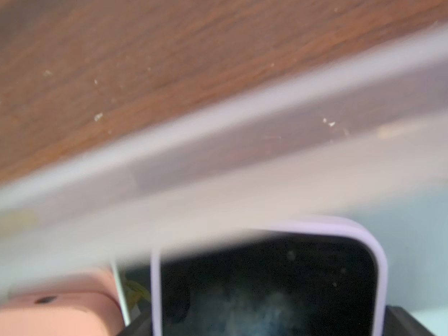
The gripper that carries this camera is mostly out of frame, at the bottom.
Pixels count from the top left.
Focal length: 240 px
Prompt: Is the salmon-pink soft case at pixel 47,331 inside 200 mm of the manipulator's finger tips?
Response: yep

